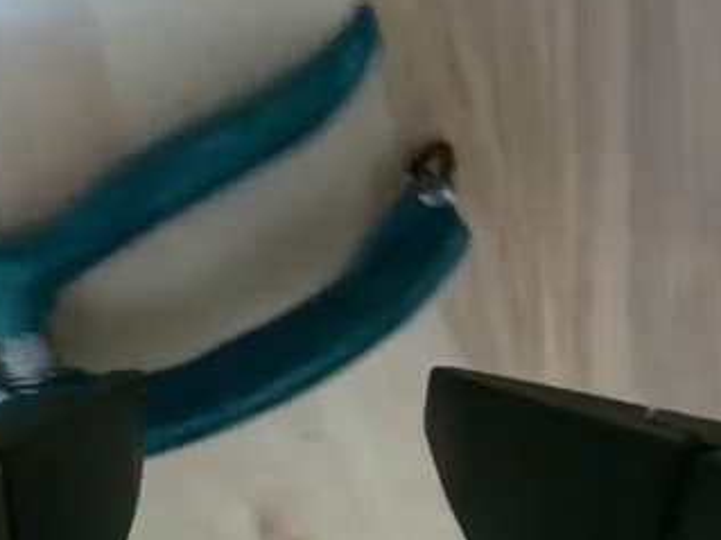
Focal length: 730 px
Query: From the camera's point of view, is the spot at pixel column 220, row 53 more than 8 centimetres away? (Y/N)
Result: Y
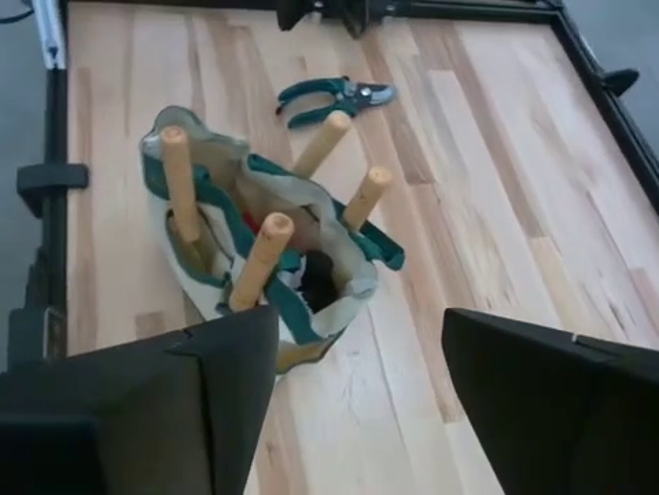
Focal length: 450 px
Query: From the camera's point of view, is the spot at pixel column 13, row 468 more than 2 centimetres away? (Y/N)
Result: Y
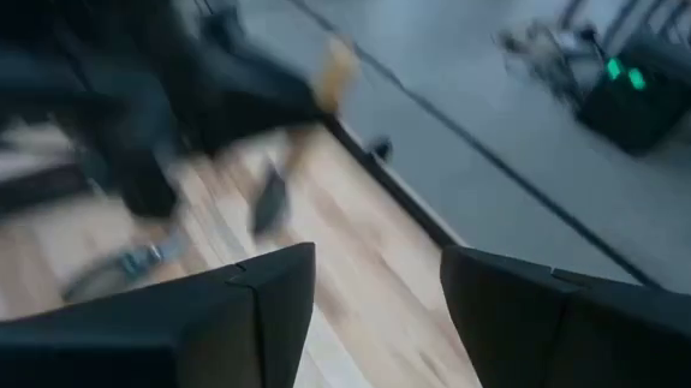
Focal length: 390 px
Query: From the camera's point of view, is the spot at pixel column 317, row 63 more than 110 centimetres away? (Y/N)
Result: Y
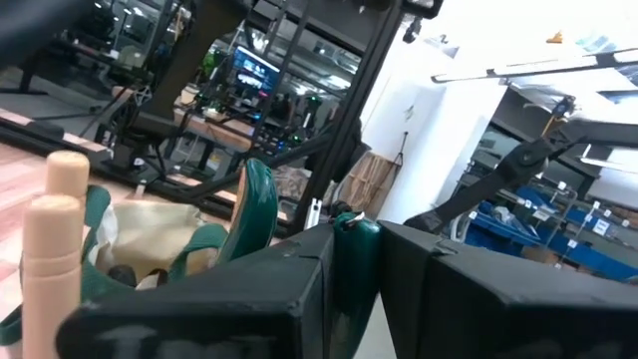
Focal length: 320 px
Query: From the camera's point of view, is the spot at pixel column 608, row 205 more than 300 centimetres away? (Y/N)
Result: Y
